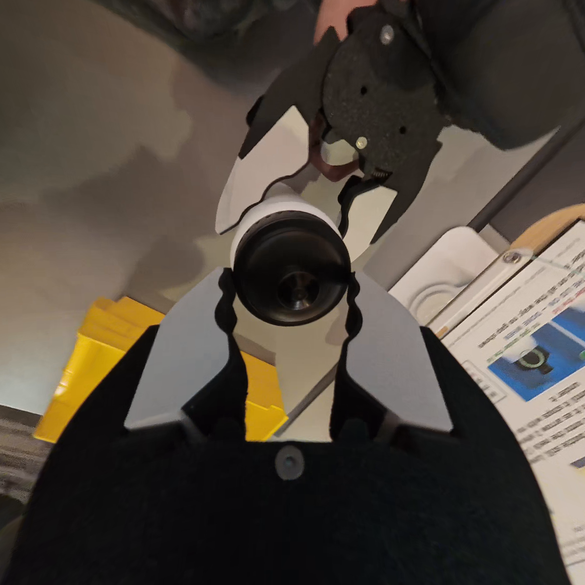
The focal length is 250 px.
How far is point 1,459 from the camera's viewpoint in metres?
1.585

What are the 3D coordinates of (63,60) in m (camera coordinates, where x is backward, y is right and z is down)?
(-0.232, -0.217, -0.220)

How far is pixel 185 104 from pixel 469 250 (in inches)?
15.88

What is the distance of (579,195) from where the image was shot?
331 millimetres

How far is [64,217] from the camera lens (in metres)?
0.298

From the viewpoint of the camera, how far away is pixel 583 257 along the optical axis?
0.199 m

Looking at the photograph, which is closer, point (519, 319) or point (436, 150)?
point (436, 150)

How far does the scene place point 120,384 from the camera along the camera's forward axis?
0.068 m

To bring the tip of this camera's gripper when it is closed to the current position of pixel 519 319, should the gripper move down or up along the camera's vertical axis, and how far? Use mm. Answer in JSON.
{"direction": "down", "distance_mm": 35}

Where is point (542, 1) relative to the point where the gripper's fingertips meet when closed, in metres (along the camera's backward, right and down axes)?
(0.093, 0.052, -0.049)

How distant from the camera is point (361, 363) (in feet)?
0.246

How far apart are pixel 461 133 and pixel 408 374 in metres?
0.341

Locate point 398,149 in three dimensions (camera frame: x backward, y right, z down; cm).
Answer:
(-14.0, 6.1, -8.2)

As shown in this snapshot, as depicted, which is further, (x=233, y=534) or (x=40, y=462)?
(x=40, y=462)

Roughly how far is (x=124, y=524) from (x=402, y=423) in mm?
59

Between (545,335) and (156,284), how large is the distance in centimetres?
43.5

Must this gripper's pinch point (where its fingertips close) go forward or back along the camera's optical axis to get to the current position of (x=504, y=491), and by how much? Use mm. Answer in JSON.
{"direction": "back", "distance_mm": 94}

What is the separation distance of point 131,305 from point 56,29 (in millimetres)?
285

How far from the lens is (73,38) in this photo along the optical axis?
22.6 cm

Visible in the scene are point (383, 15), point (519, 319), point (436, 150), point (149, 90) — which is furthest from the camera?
point (149, 90)

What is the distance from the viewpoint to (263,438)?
0.376m

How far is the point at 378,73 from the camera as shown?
0.119 m

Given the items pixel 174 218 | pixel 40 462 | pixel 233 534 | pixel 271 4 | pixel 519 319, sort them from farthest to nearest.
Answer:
1. pixel 40 462
2. pixel 174 218
3. pixel 519 319
4. pixel 271 4
5. pixel 233 534

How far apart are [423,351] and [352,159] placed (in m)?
0.143

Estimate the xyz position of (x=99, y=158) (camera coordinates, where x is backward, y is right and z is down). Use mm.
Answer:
(-272, -214, -149)

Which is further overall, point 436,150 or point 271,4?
point 271,4

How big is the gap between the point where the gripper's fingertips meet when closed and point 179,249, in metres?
0.243
